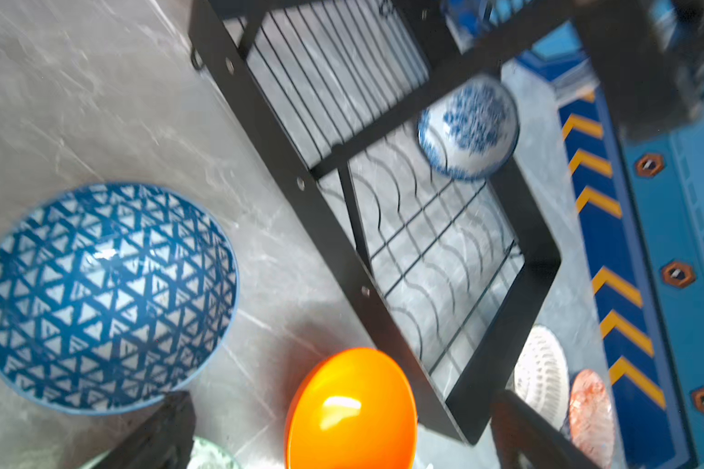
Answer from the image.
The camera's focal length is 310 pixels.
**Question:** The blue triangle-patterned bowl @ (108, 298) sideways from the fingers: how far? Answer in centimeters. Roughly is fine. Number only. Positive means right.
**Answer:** -16

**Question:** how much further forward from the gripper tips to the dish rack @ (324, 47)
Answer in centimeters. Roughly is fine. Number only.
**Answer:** 34

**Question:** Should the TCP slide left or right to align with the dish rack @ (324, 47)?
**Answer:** left

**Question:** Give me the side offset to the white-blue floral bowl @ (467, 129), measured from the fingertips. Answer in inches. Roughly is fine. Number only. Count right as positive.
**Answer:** +6

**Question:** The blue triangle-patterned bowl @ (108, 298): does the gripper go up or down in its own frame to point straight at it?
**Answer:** down

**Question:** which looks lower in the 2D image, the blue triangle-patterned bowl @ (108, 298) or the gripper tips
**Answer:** the gripper tips

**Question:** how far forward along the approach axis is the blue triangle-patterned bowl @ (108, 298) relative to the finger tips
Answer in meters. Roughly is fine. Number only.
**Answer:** 0.11

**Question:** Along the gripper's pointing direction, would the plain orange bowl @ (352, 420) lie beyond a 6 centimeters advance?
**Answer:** yes

